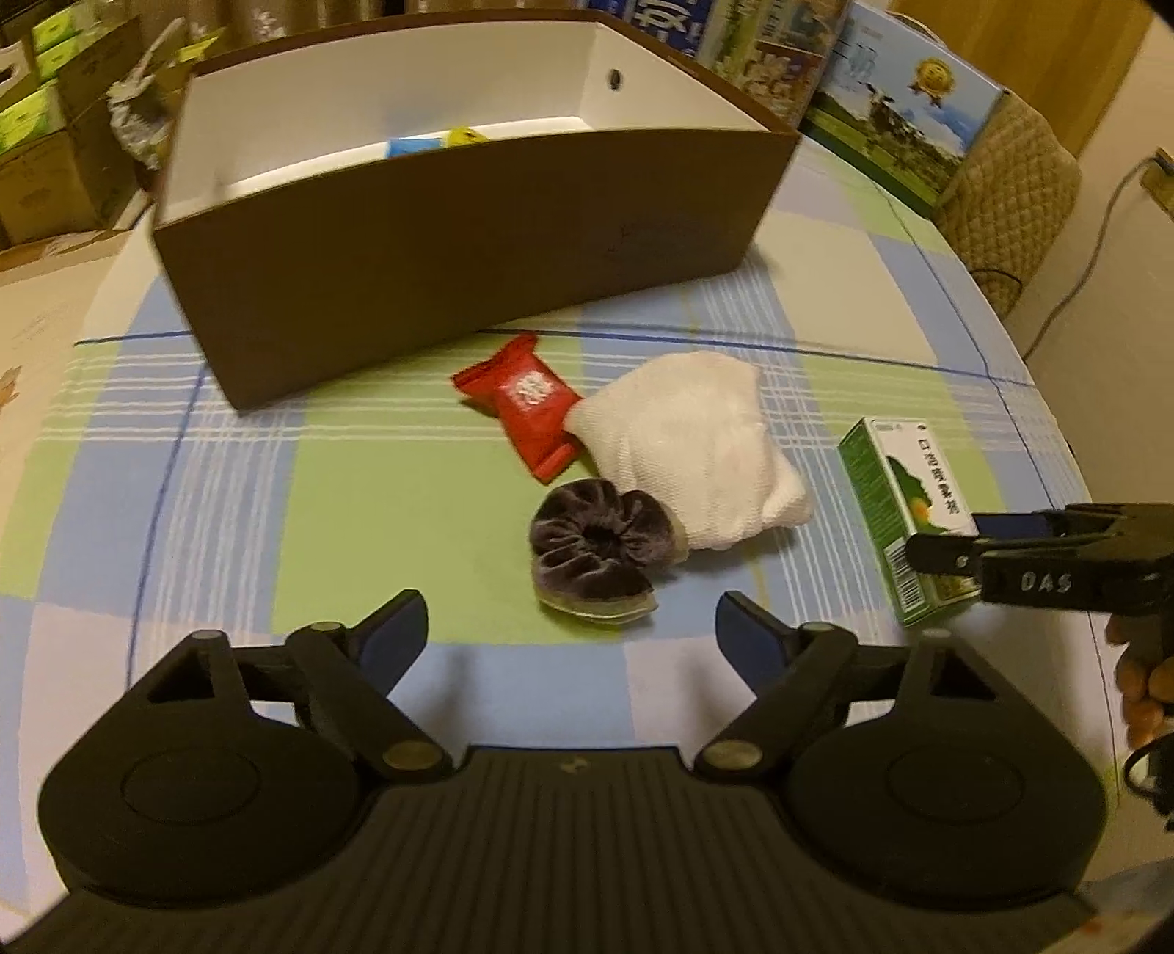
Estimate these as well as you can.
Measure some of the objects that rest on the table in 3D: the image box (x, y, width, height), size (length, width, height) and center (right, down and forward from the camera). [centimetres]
1. white cloth: [564, 351, 248, 199], [9.5, 6.5, 6.5], [4.4, -0.4, 23.4] cm
2. red snack packet: [452, 332, 128, 152], [6.6, 3.9, 2.4], [-2.9, -3.2, 25.8] cm

